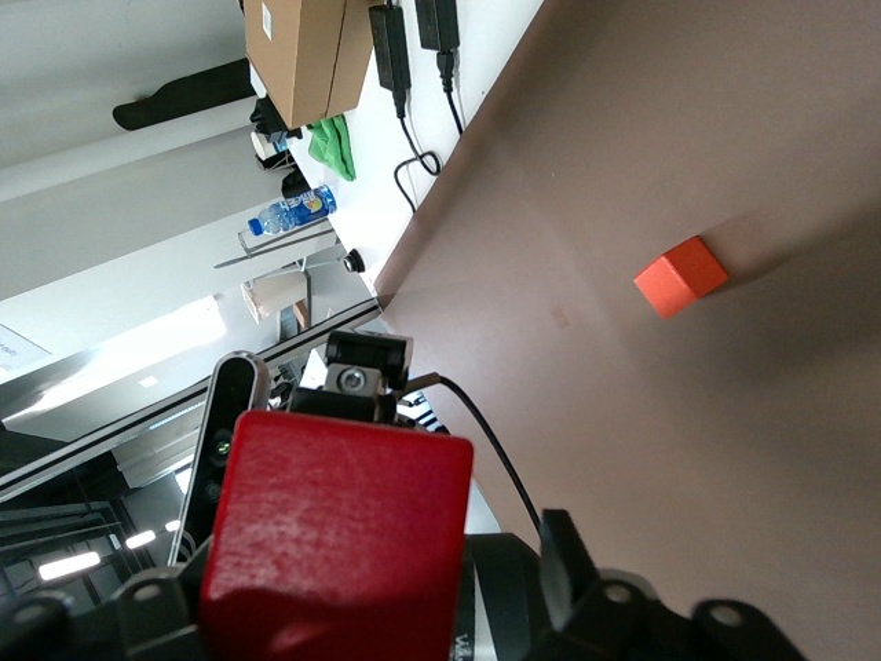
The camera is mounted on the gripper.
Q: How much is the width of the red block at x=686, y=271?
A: about 6.6 cm
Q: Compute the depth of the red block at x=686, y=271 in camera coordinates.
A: about 46.6 cm
